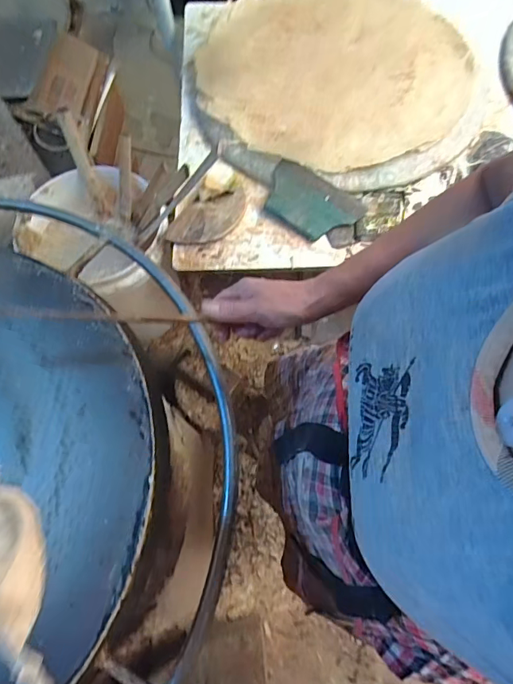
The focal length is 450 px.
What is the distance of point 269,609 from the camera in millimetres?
1217

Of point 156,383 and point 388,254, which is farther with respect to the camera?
point 156,383

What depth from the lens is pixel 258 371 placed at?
1.201 m

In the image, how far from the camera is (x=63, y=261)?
37.69 inches

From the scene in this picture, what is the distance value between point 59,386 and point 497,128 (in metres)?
0.945

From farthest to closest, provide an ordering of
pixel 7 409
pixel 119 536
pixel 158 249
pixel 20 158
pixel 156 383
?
pixel 156 383 > pixel 20 158 > pixel 158 249 > pixel 7 409 > pixel 119 536

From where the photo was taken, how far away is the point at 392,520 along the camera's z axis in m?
0.245

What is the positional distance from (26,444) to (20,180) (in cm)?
69.2

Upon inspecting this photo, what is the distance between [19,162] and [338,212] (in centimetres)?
68.0

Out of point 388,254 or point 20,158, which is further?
point 20,158

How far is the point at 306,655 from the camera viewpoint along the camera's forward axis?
117.3cm

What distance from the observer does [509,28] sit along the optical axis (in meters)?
1.005

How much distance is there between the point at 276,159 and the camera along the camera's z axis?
2.893ft

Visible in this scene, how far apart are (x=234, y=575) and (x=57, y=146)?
1.149 metres

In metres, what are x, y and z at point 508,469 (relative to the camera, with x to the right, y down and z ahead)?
(0.120, 0.061, 0.216)

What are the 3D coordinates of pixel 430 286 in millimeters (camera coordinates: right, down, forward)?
(108, -35, 278)

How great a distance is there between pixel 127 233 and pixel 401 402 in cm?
80.3

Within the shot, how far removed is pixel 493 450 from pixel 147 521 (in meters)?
0.395

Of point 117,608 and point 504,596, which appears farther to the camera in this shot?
point 117,608

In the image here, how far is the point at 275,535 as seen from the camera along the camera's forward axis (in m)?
1.288

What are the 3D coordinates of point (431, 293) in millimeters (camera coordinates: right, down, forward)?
(108, -30, 276)

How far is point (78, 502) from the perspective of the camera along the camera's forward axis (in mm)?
514

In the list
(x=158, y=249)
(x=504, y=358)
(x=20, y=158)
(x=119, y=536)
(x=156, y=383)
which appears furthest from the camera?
(x=156, y=383)
